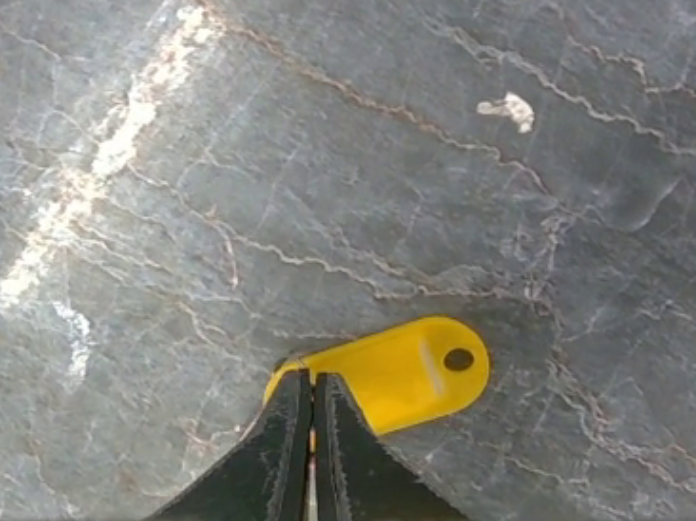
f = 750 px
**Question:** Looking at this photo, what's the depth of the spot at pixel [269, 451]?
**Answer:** 4.0 in

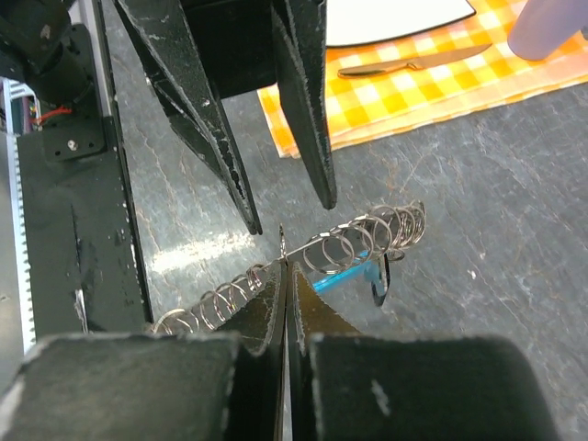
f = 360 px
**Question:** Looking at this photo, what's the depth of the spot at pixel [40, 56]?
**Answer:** 13.9 in

